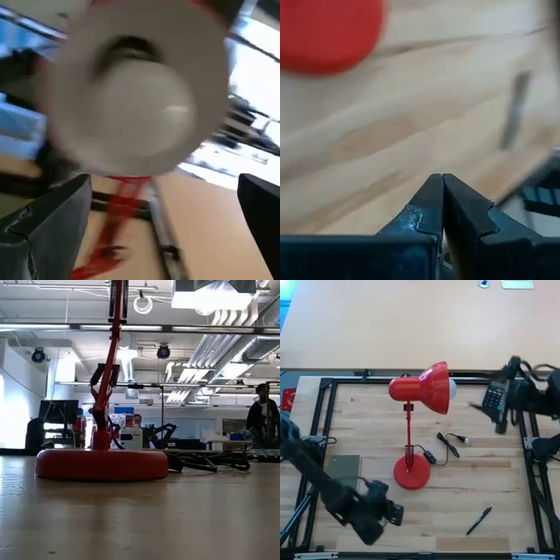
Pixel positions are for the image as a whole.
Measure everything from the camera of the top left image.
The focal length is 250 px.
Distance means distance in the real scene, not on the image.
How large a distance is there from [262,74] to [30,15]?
2827 millimetres

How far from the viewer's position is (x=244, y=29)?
3062 millimetres

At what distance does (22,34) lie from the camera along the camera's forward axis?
2.525m

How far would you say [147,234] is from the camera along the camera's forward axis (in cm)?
82.3

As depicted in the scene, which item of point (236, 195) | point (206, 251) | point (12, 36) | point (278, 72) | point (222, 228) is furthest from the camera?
point (278, 72)

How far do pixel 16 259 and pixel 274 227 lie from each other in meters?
0.075

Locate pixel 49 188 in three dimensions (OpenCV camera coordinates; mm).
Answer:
(-277, 146, 771)

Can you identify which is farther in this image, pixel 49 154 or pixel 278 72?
pixel 278 72

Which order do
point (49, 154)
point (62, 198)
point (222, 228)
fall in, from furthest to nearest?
point (222, 228), point (49, 154), point (62, 198)

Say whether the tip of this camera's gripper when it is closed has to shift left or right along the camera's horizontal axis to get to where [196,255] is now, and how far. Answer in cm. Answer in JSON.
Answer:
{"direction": "right", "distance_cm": 17.3}

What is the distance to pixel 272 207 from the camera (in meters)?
0.080

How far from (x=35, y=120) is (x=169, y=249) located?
2171 mm

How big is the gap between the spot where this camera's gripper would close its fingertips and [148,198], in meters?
0.894

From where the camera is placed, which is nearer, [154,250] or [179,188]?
[154,250]

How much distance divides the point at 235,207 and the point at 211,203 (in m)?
0.149

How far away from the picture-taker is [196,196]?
1.149 meters

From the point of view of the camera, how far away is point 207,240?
2.992 ft

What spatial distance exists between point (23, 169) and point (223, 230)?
78.7cm

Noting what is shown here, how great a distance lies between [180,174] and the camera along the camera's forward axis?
1.263 metres

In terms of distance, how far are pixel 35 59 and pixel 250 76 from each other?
131.46 inches

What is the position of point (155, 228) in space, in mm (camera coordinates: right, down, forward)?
(54, 297, 847)

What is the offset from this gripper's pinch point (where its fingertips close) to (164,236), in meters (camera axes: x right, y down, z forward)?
(0.069, 0.301, 0.719)

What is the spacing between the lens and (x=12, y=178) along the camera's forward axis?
2.485 feet

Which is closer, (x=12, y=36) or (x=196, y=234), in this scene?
(x=196, y=234)

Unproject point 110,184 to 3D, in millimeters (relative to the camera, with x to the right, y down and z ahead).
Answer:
(-113, 166, 956)

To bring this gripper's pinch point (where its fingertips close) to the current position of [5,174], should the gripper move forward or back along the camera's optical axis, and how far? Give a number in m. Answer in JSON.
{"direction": "forward", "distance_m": 0.644}

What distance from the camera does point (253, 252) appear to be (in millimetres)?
965
